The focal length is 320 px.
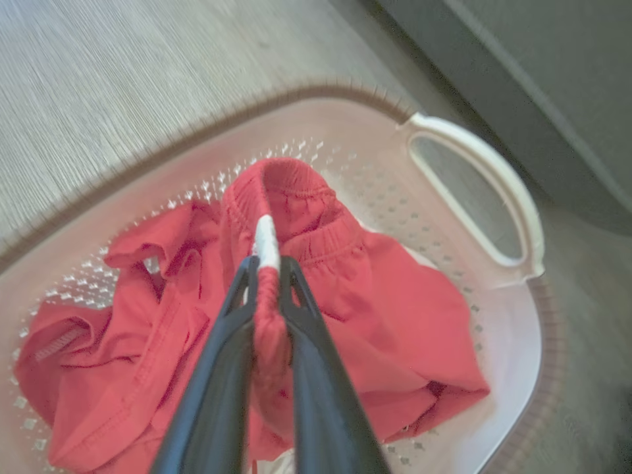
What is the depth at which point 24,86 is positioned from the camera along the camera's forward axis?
28.8cm

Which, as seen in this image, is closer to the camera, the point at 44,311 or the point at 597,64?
the point at 44,311

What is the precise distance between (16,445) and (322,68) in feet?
1.376

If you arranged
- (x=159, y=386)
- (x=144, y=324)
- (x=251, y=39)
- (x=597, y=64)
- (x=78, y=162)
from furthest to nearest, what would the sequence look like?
(x=251, y=39), (x=78, y=162), (x=597, y=64), (x=144, y=324), (x=159, y=386)

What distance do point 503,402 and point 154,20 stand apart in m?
0.470

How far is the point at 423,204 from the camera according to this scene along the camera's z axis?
22.8cm

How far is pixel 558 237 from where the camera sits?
41.1cm

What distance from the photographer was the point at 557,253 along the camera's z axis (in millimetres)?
407

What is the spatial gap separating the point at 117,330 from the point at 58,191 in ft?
0.614

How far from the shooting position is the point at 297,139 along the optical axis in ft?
0.730

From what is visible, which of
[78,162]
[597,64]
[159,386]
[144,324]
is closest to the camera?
[159,386]

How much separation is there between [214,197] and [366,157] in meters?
0.110

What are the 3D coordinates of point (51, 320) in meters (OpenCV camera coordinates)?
(-0.154, 0.049, 0.170)

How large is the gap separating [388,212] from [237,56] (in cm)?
25.8

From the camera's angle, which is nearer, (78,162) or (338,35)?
(78,162)

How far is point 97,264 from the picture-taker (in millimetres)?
178

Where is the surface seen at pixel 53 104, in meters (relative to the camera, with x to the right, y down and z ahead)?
(-0.269, -0.137, 0.292)

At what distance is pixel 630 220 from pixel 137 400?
0.406m

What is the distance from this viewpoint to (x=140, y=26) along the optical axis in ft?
1.090

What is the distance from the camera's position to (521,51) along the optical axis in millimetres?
262

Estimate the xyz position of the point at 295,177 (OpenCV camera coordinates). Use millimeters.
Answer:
(-10, -29, 155)

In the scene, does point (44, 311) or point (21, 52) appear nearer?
point (44, 311)

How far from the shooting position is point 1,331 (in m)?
0.144
